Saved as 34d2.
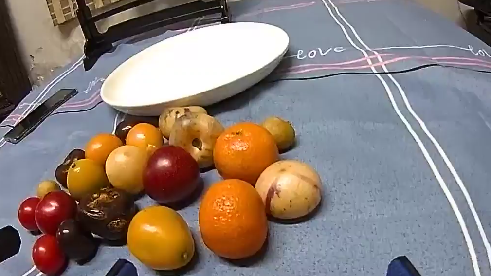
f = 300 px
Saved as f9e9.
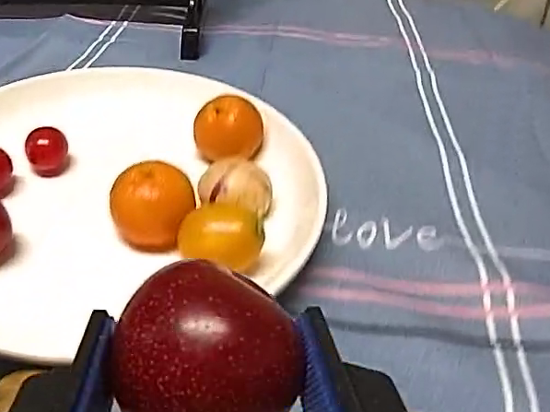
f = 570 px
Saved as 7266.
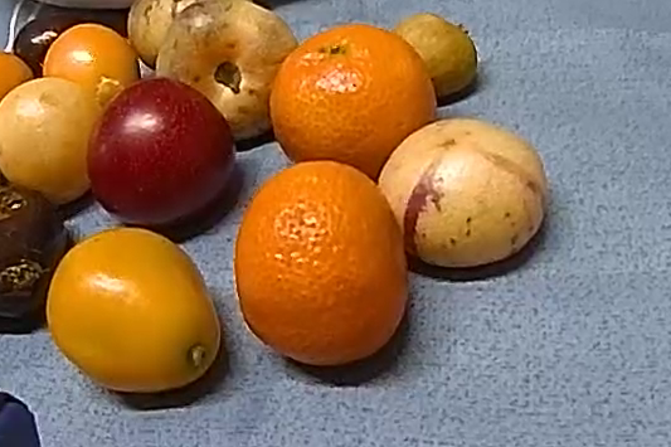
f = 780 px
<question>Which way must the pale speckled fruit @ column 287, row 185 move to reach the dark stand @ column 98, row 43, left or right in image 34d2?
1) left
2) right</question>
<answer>1</answer>
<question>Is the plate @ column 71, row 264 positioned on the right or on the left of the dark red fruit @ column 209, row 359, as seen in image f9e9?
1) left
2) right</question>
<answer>1</answer>
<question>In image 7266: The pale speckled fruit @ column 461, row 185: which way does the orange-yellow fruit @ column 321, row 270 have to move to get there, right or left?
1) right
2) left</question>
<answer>1</answer>
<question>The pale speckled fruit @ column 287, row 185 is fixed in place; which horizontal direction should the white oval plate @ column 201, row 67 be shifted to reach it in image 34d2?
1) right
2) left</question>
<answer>1</answer>
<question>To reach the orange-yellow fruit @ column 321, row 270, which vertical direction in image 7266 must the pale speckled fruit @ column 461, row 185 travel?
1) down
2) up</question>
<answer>1</answer>
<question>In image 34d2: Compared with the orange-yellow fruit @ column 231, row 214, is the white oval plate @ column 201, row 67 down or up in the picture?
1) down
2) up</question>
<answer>2</answer>
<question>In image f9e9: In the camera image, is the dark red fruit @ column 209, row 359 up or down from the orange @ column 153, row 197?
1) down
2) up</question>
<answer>1</answer>
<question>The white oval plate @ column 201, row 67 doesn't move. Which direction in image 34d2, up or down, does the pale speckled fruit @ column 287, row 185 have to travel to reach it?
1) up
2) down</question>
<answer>1</answer>
